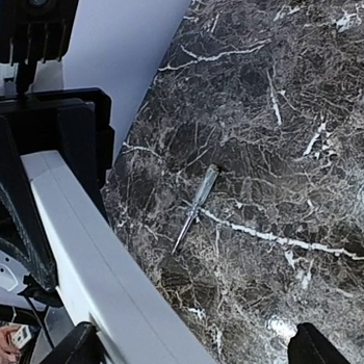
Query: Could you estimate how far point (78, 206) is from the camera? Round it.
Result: 12 cm
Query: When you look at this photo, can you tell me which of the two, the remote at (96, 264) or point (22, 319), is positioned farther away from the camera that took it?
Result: Point (22, 319)
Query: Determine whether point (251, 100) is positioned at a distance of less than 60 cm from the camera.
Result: Yes
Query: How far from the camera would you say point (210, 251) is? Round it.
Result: 42 cm
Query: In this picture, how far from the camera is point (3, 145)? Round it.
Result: 14 cm
